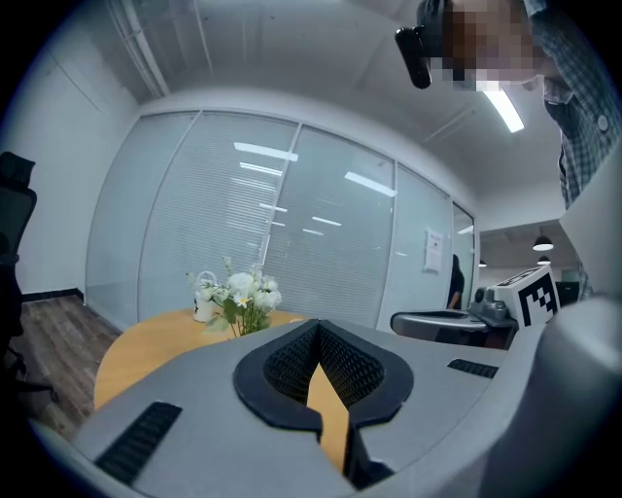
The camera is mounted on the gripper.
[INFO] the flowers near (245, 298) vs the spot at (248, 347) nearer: the spot at (248, 347)
